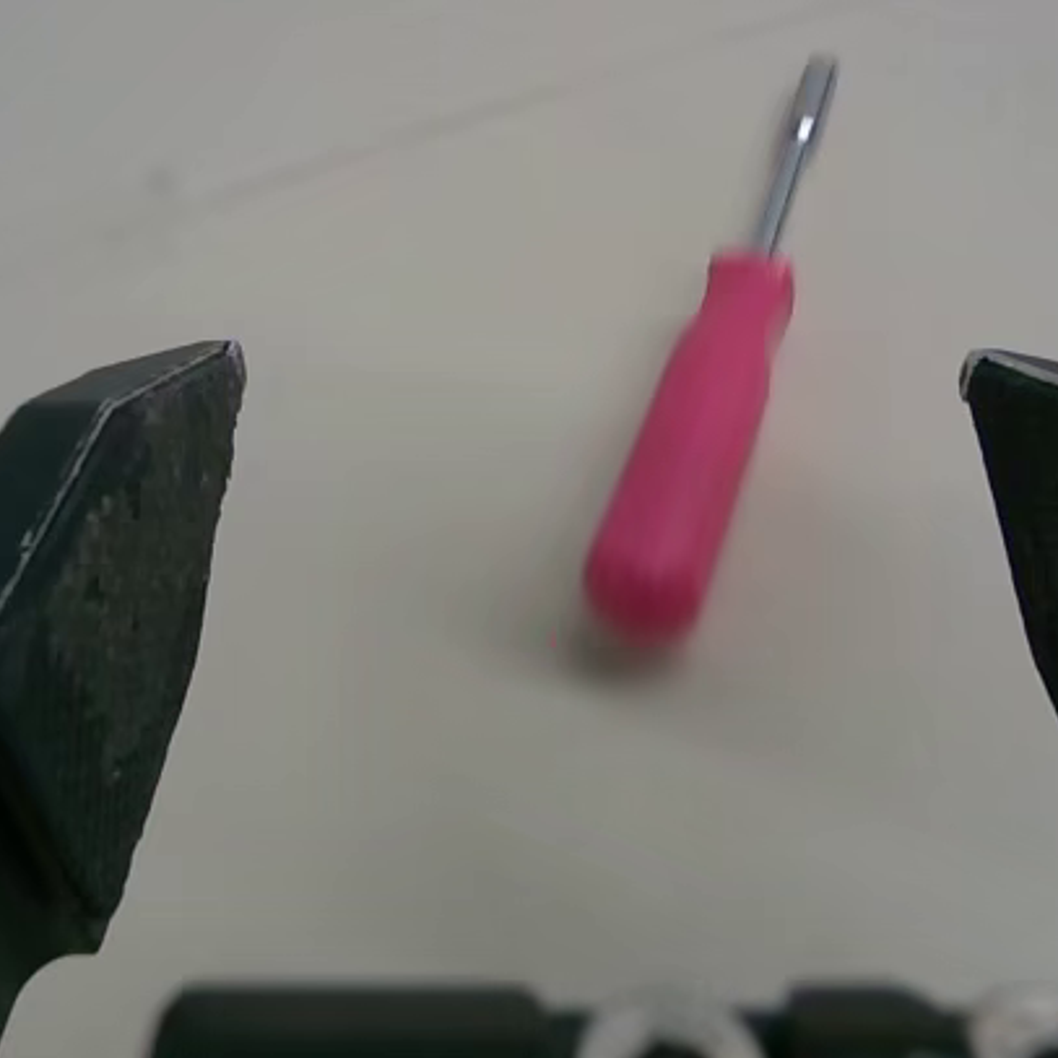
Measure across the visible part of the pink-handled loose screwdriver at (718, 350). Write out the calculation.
Real size ≈ 1.9 cm
Edge pixels: (678, 337), (772, 369)
Size in pixels = √((772 − 678)² + (369 − 337)²) = 99 px
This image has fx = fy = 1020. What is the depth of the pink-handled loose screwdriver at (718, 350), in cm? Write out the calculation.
Depth = focal length × real size ÷ size in pixels = 1020 × 1.9 ÷ 99 = 19.6 cm
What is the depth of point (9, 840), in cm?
6.1
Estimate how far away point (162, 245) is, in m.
0.27
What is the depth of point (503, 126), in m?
0.27
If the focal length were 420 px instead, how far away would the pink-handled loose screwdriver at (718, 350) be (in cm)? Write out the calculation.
Depth = focal length × real size ÷ size in pixels = 420 × 1.9 ÷ 99 = 8.1 cm
